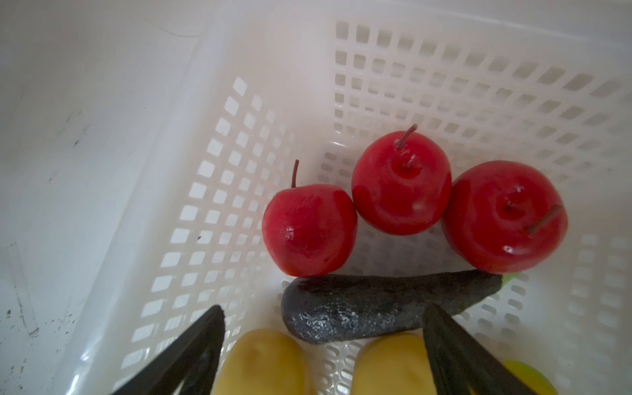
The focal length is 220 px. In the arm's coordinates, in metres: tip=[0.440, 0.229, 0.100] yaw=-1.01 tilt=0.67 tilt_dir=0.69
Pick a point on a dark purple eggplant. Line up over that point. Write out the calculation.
Dark purple eggplant: pixel (376, 300)
Spot straight below the gripper: (329, 292)
Error right in the image ≈ 0.029 m
Error up in the image ≈ -0.004 m
Image right, in the arm's axes = (cos(yaw), sin(yaw)) = (cos(-1.01), sin(-1.01)) = (0.532, -0.847)
Image up, in the arm's axes = (-sin(yaw), cos(yaw)) = (0.847, 0.532)
Move = error right × image right + error up × image up = 0.029 × (0.532, -0.847) + (-0.004) × (0.847, 0.532) = (0.012, -0.027) m
New position = tip + move = (0.440, 0.229) + (0.012, -0.027) = (0.452, 0.202) m
Distance to move = √(0.012² + (-0.027)²) = 0.030 m
Lined up before moving (within 0.02 m)? 0.030 ≥ 0.02, so no
